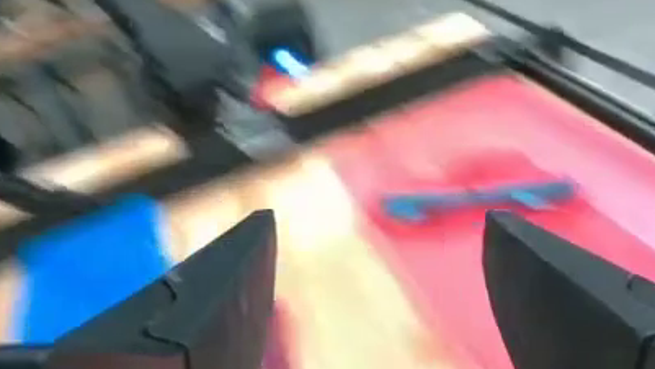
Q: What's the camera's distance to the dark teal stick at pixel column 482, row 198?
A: Estimated at 455 mm.
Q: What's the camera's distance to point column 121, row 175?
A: Estimated at 625 mm.
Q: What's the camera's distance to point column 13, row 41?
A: Estimated at 1383 mm.
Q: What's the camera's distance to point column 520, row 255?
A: Estimated at 90 mm.
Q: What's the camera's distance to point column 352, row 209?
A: Estimated at 494 mm.
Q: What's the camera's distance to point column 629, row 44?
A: Estimated at 2176 mm.
